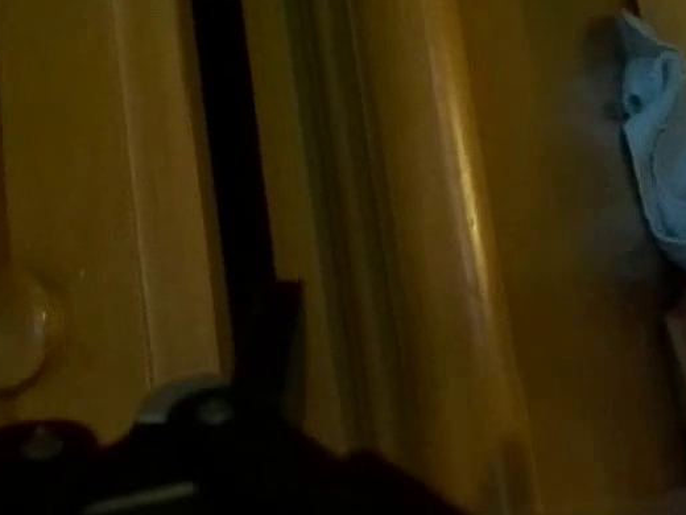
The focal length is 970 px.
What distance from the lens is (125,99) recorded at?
14.39 inches

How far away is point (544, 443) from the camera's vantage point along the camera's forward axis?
1.017 ft

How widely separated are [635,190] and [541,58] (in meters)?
0.162

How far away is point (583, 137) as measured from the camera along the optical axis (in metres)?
0.447

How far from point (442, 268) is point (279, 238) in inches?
4.00

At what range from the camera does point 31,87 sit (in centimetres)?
38.7

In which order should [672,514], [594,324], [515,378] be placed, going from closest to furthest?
1. [515,378]
2. [594,324]
3. [672,514]

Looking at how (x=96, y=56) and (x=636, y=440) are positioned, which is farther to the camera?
(x=636, y=440)

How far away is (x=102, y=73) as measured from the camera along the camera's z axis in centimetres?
37.1

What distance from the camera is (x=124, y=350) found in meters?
0.354

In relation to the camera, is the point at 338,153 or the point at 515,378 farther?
the point at 338,153

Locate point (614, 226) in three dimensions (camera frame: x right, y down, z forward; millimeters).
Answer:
(133, -15, 468)

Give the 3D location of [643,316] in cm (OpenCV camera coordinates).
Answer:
(15.2, 2.9, 48.6)

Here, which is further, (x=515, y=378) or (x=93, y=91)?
(x=93, y=91)

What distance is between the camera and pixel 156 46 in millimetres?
367

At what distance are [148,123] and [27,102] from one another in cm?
5.9

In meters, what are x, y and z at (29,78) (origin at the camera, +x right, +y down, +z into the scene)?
(-0.125, -0.072, 0.388)

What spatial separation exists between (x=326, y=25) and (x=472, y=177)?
0.085m

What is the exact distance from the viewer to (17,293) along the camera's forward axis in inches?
14.40

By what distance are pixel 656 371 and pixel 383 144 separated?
241mm

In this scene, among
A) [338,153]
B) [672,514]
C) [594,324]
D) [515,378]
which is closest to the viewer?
[515,378]

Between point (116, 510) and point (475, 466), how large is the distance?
194 mm

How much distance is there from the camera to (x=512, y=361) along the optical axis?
0.300 metres
